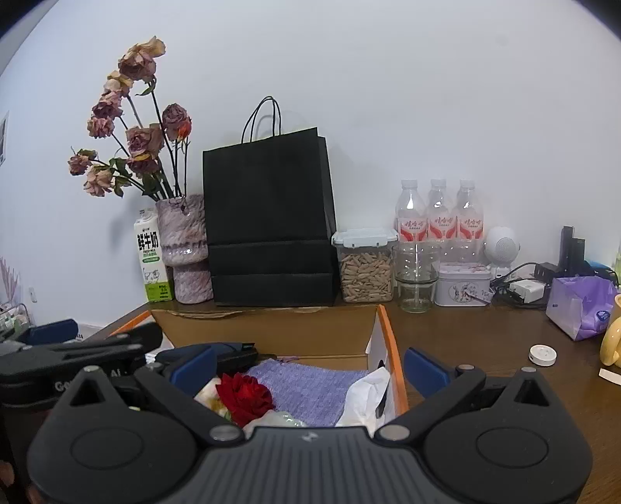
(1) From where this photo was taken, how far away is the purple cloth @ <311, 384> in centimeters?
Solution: about 29.6 cm
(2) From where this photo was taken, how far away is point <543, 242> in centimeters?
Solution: about 52.4 cm
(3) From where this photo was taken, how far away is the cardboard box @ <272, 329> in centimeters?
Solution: about 36.7 cm
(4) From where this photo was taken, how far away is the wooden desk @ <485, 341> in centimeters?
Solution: about 35.0 cm
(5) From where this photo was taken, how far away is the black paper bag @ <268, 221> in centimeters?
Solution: about 53.8 cm
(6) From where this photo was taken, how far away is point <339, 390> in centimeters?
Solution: about 27.7 cm
